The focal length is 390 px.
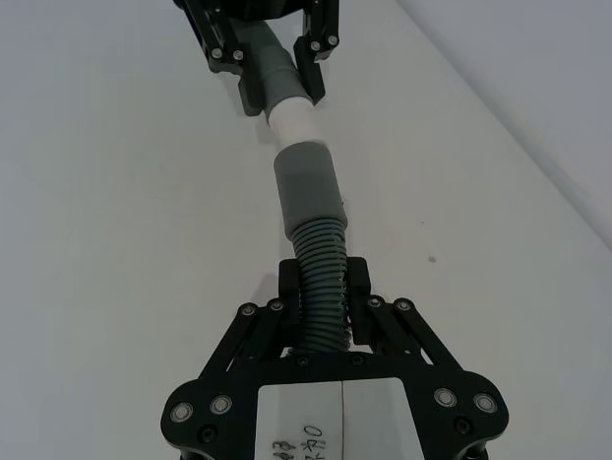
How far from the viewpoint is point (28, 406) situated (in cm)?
17.0

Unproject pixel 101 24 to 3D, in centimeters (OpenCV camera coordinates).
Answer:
(-15.1, -15.2, 28.3)

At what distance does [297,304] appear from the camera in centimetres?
15.1

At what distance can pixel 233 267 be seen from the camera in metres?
0.213

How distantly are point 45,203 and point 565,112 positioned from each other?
0.386 meters

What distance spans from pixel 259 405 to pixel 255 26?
0.585ft

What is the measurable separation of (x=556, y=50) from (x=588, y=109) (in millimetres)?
58

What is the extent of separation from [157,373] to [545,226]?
25.4 cm

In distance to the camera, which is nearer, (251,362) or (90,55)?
(251,362)

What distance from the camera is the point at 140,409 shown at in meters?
0.176

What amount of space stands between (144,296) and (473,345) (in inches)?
7.07

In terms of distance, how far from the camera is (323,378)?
0.110 meters

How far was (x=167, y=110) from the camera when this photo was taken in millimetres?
256

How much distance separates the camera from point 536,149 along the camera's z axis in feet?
1.032

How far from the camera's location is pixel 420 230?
241 millimetres

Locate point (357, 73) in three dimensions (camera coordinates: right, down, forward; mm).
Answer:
(40, -122, 301)

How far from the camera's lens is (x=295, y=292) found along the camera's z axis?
0.154 meters

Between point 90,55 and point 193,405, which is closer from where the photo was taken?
point 193,405

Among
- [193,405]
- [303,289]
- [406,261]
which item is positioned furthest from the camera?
[406,261]

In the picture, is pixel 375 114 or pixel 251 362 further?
pixel 375 114

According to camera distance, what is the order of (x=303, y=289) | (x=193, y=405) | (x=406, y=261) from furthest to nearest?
(x=406, y=261), (x=303, y=289), (x=193, y=405)

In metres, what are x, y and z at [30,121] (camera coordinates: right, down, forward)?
(-0.171, -0.067, 0.237)

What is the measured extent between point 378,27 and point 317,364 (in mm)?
315
